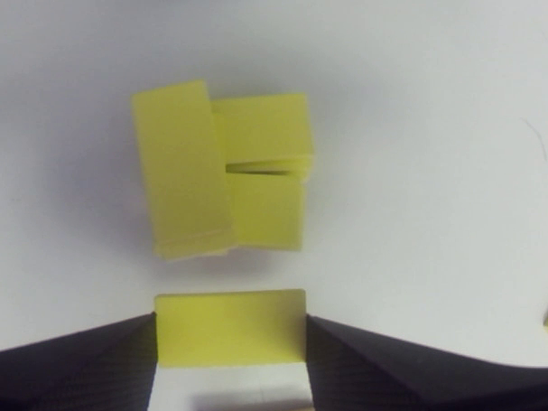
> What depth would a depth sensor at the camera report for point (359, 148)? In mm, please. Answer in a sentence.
The camera is separated from point (359, 148) by 153 mm.
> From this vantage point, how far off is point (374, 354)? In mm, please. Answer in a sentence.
In this image, the depth of point (374, 354) is roughly 89 mm.
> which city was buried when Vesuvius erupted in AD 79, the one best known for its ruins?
Pompeii was buried by the eruption of Vesuvius in AD 79.
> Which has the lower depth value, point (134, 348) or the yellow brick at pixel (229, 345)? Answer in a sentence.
Checking point (134, 348) against the yellow brick at pixel (229, 345), the one with less depth is point (134, 348).
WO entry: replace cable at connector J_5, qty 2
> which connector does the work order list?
J_5
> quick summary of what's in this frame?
A dark two-fingered gripper is holding a yellow block over a white surface, next to a small group of other yellow blocks.
